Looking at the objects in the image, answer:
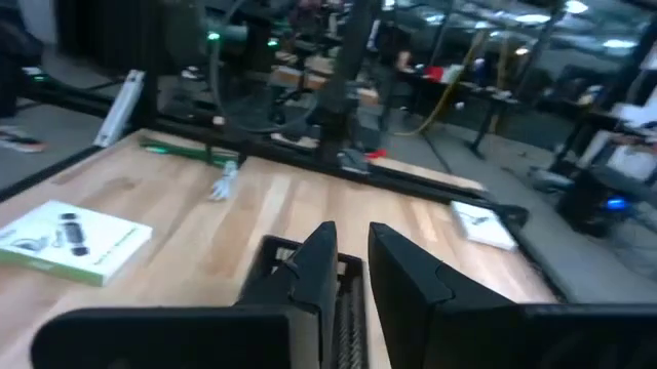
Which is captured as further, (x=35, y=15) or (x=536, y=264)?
(x=35, y=15)

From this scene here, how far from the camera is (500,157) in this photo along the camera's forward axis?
429.9 centimetres

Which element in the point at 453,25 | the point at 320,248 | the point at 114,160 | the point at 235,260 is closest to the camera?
the point at 320,248

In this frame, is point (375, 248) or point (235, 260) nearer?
point (375, 248)

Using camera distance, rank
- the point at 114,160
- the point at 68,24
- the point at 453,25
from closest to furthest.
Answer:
1. the point at 114,160
2. the point at 68,24
3. the point at 453,25

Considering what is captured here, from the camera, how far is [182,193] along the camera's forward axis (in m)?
0.479

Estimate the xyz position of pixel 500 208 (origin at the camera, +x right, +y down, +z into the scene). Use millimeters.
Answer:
(352, 56, 674)

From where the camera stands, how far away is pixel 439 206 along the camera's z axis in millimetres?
664

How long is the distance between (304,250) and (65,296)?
32.1cm

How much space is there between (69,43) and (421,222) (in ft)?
13.483

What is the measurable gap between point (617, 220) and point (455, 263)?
3224mm

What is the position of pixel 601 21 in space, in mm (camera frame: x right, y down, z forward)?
(3147, -1837, 3793)

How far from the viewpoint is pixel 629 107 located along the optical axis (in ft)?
10.277

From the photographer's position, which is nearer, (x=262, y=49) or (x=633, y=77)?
(x=262, y=49)

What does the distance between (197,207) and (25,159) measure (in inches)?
9.72

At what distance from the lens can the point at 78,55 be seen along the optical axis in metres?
3.332

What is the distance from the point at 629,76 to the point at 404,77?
2220mm

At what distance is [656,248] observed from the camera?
2.630 meters

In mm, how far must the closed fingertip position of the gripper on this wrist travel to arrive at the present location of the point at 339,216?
428

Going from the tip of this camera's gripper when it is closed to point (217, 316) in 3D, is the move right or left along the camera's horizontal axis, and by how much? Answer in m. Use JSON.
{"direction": "left", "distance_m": 0.022}

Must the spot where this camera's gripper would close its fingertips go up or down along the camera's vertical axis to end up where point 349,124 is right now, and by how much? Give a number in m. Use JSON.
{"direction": "up", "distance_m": 0.124}

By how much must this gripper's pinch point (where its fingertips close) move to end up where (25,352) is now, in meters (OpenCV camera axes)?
(-0.235, 0.109, 0.138)

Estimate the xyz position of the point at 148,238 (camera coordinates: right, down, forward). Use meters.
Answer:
(-0.203, 0.065, 0.377)

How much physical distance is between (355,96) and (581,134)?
12.434ft

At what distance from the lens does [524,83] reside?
4003mm

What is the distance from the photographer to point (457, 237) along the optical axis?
571mm

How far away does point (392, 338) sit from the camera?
0.082 m
